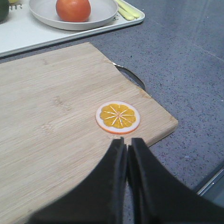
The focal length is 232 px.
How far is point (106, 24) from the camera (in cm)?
52.7
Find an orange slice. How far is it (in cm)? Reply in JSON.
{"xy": [118, 117], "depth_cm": 30.1}
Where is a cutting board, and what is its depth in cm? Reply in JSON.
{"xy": [37, 124], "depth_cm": 28.7}
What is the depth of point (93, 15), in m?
0.558
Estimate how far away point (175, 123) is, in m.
0.307
